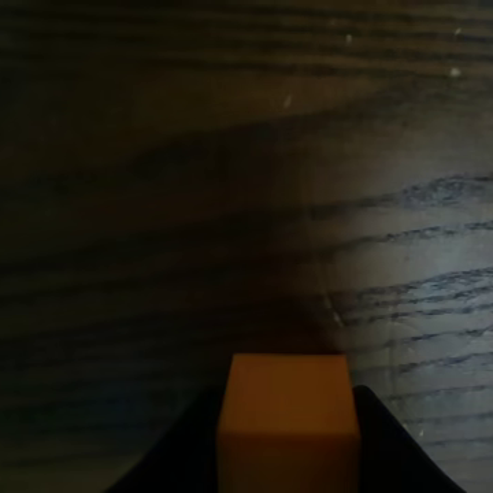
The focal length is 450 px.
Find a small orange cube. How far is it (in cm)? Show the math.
Pixel: (289, 440)
Opposite edges: (219, 423), (358, 423)
Span in pixels = 358 - 219 = 139 px
True span: about 2.5 cm
Depth = focal length * true span / span in pixels = 450 * 2.5 / 139 = 8.1 cm
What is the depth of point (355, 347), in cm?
10.2
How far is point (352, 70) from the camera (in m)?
0.085
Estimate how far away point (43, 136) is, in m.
0.087
